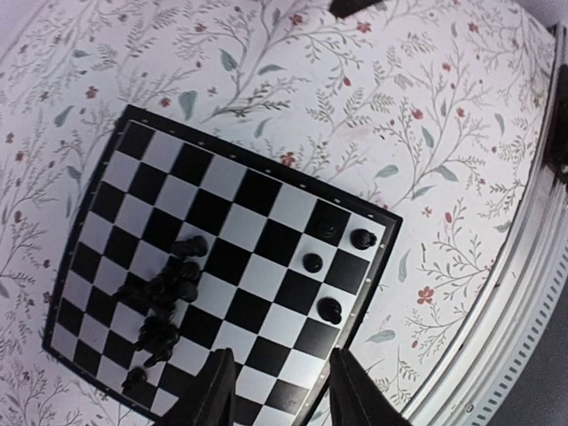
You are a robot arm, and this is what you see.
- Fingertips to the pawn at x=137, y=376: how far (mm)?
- Approximately 220 millimetres.
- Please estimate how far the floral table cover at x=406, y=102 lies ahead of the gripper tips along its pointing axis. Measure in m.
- 0.237 metres forward.
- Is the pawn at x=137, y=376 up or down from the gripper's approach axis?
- You'd move down.
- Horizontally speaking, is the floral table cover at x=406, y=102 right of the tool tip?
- yes
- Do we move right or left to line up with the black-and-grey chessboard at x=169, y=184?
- Going by the photo, left.
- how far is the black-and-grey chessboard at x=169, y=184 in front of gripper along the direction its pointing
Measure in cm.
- Roughly 17.5 centimetres ahead of the tips.
